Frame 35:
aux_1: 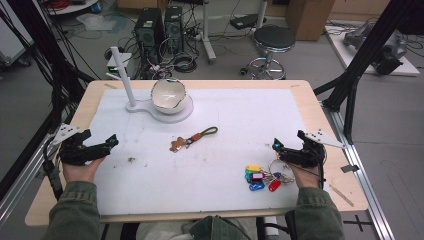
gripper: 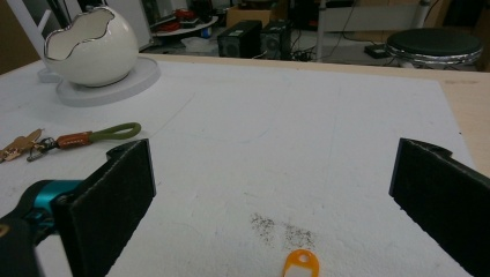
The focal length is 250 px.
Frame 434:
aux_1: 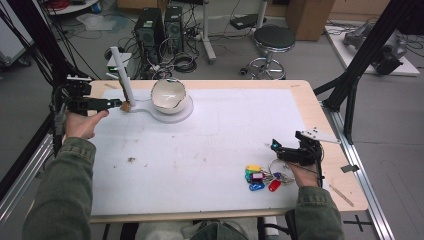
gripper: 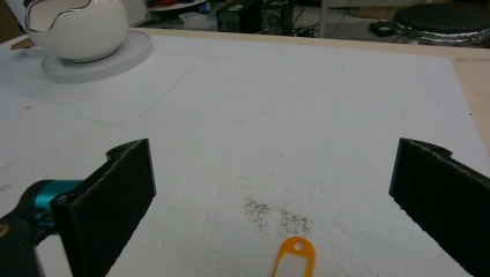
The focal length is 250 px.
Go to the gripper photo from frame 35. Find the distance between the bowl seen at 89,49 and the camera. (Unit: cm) Roughly 34.0 centimeters.
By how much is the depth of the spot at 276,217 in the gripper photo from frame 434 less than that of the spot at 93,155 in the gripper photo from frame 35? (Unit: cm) 10.5 centimeters.
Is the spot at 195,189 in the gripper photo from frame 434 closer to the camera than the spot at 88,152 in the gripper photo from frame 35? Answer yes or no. Yes.
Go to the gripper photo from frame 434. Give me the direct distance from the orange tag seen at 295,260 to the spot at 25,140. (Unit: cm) Roughly 30.1 centimeters.
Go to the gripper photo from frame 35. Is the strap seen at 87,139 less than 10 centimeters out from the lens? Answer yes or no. No.
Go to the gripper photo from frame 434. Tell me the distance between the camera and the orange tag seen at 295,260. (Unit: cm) Roughly 15.4 centimeters.
